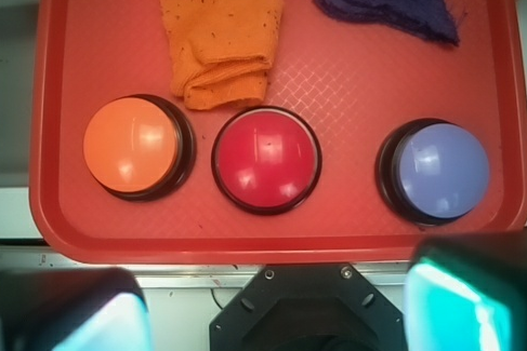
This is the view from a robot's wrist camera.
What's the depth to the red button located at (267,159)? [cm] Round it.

About 27 cm

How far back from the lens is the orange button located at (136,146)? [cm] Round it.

About 27 cm

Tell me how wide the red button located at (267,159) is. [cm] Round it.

About 8 cm

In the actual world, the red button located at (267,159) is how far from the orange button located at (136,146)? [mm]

About 101 mm

